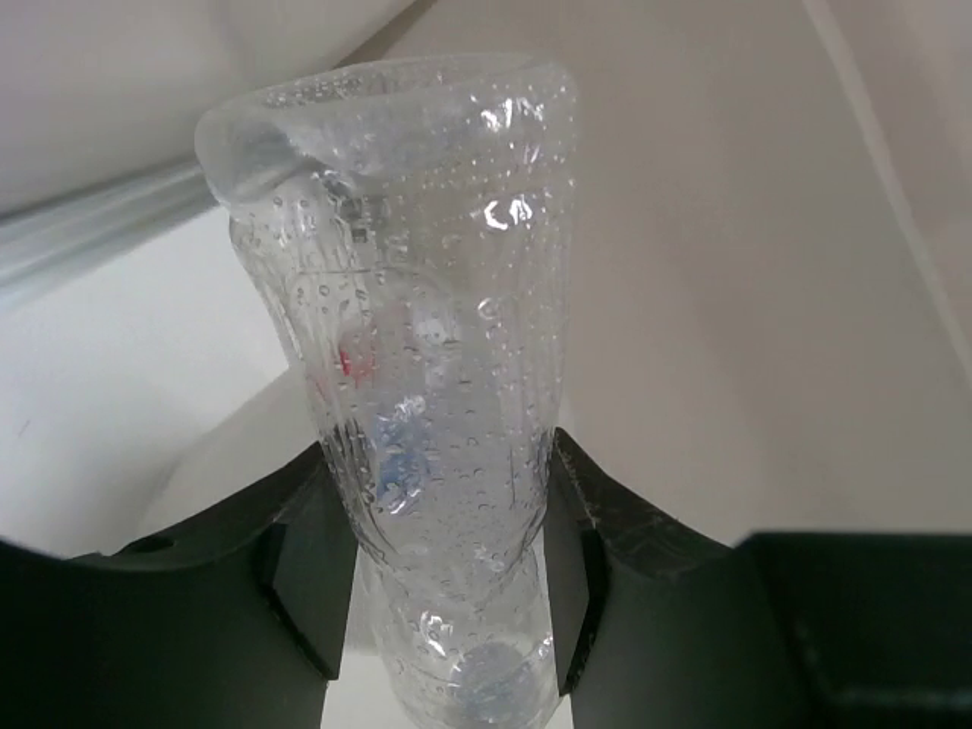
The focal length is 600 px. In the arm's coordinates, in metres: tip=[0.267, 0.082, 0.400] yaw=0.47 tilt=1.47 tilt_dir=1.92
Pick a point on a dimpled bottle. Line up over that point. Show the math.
Dimpled bottle: pixel (410, 302)
Going straight down, the gripper lands at: (453, 437)
Gap right in the image ~ -0.031 m
Gap up in the image ~ 0.016 m
Image right, in the arm's axes = (cos(yaw), sin(yaw)) = (cos(0.47), sin(0.47)) = (0.892, 0.453)
Image up, in the arm's axes = (-sin(yaw), cos(yaw)) = (-0.453, 0.892)
Move = gap right * image right + gap up * image up = -0.031 * (0.892, 0.453) + 0.016 * (-0.453, 0.892) = (-0.035, 0.000) m
Goal = tip + move = (0.267, 0.082) + (-0.035, 0.000) = (0.232, 0.082) m
Length of the move = sqrt((-0.035)**2 + 0.000**2) = 0.035 m
Lined up already (within 0.02 m)? 0.035 >= 0.02, so no
